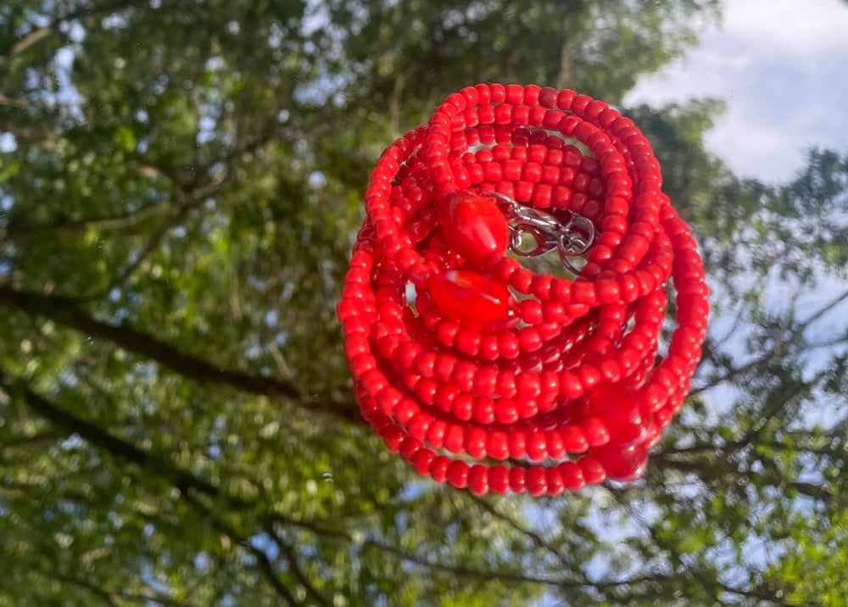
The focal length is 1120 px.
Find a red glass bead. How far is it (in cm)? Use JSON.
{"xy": [473, 300], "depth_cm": 18.7}
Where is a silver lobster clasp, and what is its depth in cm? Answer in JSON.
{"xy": [546, 231], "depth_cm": 21.1}
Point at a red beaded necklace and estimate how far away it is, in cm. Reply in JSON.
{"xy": [470, 291], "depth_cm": 18.7}
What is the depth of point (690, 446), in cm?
25.3
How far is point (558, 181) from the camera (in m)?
0.207
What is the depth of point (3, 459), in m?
0.272
